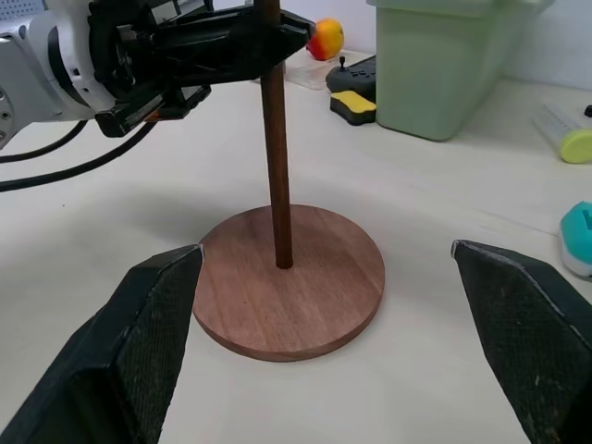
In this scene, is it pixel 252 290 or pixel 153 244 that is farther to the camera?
pixel 153 244

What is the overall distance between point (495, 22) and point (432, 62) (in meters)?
0.060

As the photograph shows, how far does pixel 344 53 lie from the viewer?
66.3cm

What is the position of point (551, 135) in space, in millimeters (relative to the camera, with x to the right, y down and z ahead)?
(289, -95, 405)

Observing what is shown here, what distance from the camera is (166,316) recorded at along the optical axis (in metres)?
0.074

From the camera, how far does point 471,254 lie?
91mm

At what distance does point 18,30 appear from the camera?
0.185 m

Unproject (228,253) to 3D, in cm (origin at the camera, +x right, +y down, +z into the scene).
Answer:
(-4.5, 2.3, 25.7)

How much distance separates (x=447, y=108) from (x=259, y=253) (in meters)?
0.261

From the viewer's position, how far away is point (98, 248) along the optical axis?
28.5cm

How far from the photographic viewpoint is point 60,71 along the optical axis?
0.625ft

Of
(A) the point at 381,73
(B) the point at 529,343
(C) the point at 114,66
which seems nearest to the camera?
(B) the point at 529,343

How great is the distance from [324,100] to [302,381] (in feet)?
1.315

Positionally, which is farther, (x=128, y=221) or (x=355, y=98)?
(x=355, y=98)

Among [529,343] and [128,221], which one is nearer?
[529,343]

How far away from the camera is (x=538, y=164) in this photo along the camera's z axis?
0.368m

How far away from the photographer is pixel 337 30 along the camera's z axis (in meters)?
0.612

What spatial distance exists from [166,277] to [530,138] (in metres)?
0.458

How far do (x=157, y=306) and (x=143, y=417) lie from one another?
19 mm

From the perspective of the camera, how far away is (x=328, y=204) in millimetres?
319

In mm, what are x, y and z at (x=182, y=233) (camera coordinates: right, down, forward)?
(-89, 10, 297)

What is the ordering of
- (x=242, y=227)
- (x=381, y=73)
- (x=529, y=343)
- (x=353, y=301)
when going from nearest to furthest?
(x=529, y=343)
(x=353, y=301)
(x=242, y=227)
(x=381, y=73)

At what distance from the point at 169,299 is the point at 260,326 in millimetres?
143
